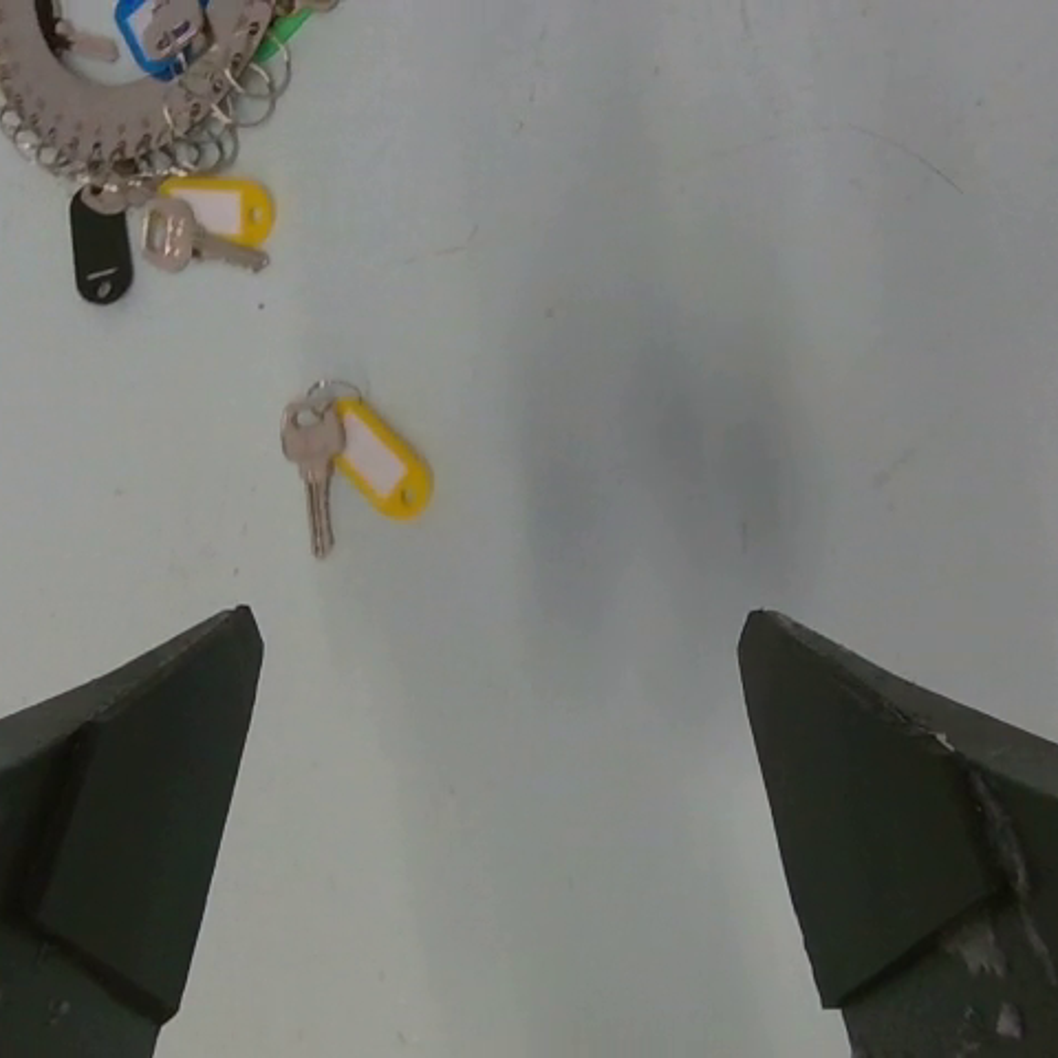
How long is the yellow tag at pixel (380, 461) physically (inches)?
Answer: 1.6
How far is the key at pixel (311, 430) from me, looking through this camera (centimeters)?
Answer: 30.6
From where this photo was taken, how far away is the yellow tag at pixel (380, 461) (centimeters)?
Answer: 29.7
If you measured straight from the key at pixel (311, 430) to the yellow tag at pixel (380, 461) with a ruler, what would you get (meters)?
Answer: 0.029
